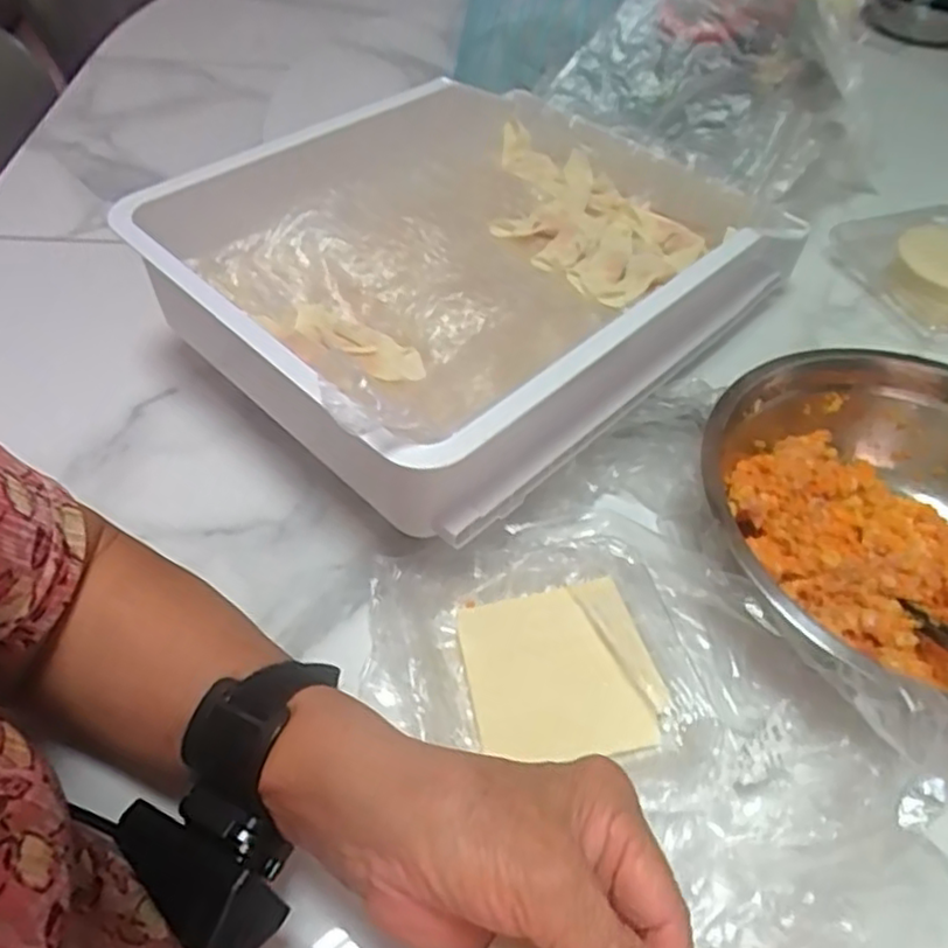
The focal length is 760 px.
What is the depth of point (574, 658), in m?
0.379
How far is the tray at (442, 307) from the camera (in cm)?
48.3
